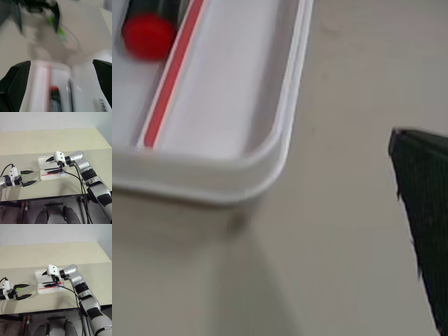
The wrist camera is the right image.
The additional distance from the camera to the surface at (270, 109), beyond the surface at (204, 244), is 28 mm.
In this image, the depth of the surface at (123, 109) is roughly 193 mm.
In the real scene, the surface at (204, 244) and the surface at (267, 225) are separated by 18 mm, point to point.
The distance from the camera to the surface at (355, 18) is 219 mm.
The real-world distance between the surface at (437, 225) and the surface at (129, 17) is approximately 143 mm.
